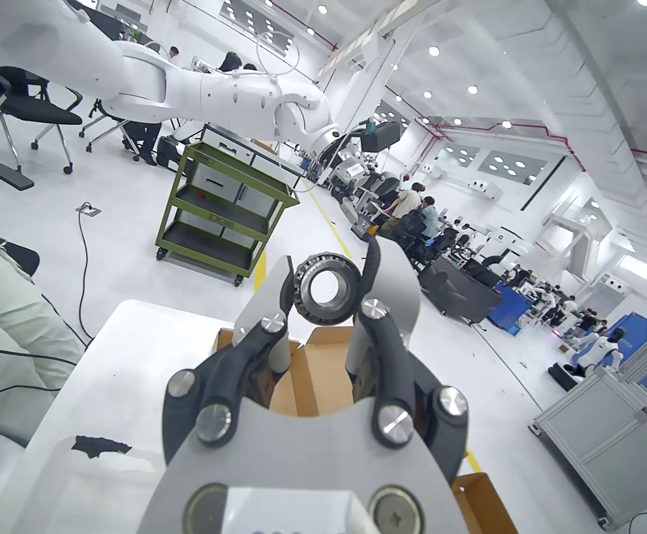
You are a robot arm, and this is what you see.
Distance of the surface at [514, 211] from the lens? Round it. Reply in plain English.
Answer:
The distance between the lens and the surface at [514, 211] is 5.4 m.
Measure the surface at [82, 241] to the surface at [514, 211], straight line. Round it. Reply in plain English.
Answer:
The distance from the surface at [82, 241] to the surface at [514, 211] is 7.3 m.
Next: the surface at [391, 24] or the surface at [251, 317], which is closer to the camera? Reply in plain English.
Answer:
Of the surface at [391, 24] and the surface at [251, 317], nearest the camera position is the surface at [251, 317].
